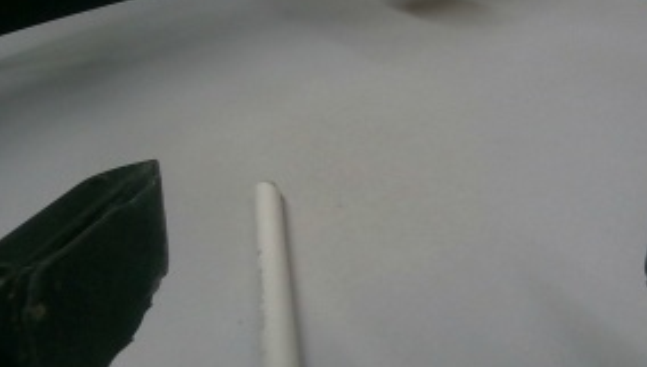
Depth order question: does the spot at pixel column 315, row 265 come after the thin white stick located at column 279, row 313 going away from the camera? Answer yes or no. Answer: yes
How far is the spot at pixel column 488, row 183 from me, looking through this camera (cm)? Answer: 23.8 centimeters
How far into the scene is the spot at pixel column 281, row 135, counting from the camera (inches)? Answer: 11.7 inches
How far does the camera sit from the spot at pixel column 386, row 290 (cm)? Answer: 19.9 centimeters
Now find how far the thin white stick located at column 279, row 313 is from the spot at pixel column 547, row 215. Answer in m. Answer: 0.125 meters
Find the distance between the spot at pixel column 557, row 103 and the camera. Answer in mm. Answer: 283 millimeters
